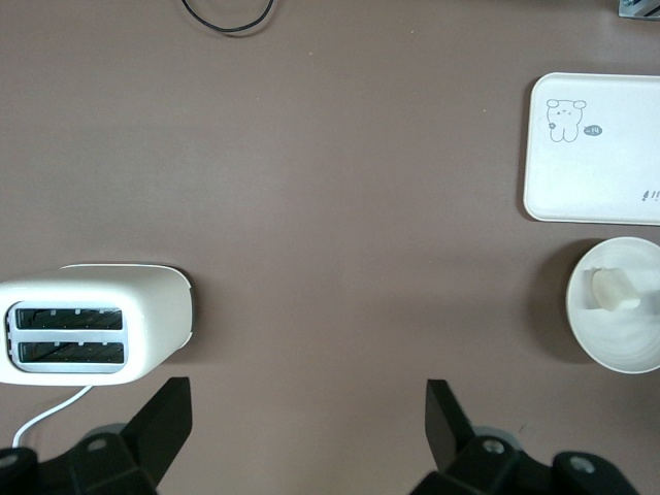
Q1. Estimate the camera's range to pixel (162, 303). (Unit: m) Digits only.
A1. 0.522

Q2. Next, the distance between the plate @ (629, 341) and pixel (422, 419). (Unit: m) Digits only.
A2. 0.354

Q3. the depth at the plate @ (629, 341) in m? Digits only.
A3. 0.635

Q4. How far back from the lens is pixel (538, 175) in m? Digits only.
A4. 0.610

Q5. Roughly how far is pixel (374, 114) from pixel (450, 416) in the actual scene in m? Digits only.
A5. 0.547

